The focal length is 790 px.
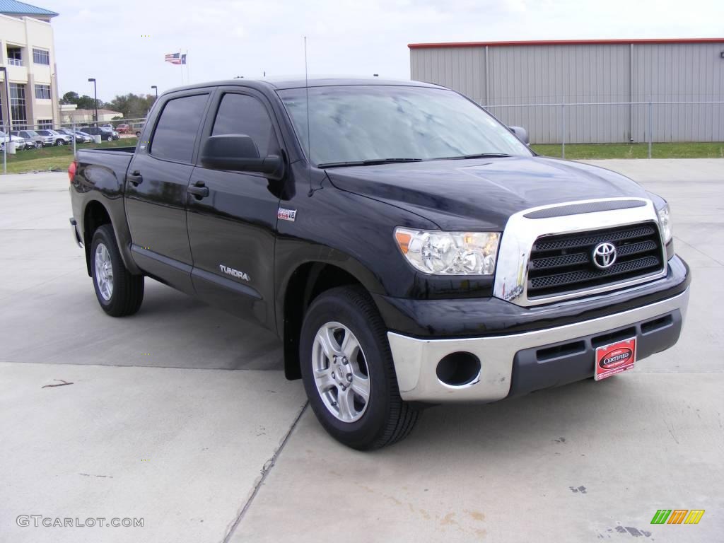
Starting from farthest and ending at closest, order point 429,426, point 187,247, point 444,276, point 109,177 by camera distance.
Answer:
point 109,177
point 187,247
point 429,426
point 444,276

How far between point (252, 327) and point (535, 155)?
2599 mm

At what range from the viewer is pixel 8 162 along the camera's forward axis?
30578 mm

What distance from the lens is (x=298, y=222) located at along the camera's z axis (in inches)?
158

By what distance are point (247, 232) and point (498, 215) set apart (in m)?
1.59

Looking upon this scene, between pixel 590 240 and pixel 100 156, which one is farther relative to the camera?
pixel 100 156

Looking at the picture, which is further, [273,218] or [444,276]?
[273,218]

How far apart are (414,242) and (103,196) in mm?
3684

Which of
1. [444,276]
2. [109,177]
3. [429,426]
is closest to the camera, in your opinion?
[444,276]

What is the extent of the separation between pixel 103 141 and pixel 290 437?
1886 inches

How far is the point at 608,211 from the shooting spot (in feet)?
12.0

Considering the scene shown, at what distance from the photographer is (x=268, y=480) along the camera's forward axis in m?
3.58

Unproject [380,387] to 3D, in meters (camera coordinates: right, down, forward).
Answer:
(0.08, 0.52, 3.55)

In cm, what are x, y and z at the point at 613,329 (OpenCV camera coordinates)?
(115, 26, 361)

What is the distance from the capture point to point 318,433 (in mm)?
4109

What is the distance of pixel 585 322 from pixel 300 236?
144cm

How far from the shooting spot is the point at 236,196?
4.54 meters

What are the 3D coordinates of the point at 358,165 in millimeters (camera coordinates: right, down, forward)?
(-21, -561, 4180)

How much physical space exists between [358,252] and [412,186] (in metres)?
0.42

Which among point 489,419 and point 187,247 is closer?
point 489,419

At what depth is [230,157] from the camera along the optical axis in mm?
4191

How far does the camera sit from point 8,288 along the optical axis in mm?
7699

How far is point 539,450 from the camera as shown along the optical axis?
12.6 ft
